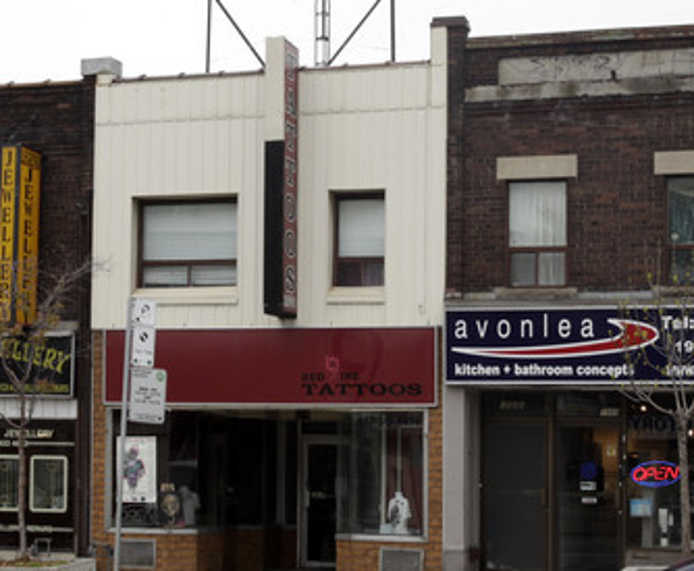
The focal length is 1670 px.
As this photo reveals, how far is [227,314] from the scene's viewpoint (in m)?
22.4

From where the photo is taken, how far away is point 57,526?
23.4 meters

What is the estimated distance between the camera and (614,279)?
21.2m

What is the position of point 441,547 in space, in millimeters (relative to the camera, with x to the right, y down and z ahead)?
(1199, 3332, 21517)

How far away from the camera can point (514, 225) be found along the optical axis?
21765mm

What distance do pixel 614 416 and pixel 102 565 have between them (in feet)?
23.5

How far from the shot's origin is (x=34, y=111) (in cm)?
2358

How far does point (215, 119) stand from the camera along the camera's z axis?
22633 mm

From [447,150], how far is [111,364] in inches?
214

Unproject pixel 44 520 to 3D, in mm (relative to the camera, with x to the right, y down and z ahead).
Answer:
(-4262, 3310, 23534)

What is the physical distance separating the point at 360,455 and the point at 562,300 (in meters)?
3.38

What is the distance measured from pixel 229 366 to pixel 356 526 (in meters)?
2.67

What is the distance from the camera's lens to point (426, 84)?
2195 centimetres

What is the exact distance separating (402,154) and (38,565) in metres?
7.39

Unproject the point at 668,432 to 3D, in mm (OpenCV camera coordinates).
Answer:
(4050, 1860, 21432)

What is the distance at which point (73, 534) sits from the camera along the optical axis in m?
23.2

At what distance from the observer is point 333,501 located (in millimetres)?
24593

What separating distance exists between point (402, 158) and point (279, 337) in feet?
9.37
